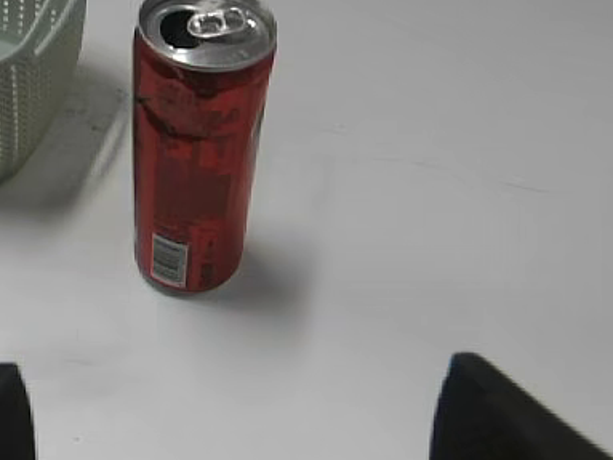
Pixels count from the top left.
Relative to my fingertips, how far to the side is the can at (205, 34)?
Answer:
0.9 centimeters to the left to line up with the can at (205, 34).
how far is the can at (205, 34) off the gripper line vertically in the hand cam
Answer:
2.8 centimeters up relative to the gripper axis.
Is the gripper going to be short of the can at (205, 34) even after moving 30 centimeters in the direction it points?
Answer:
No
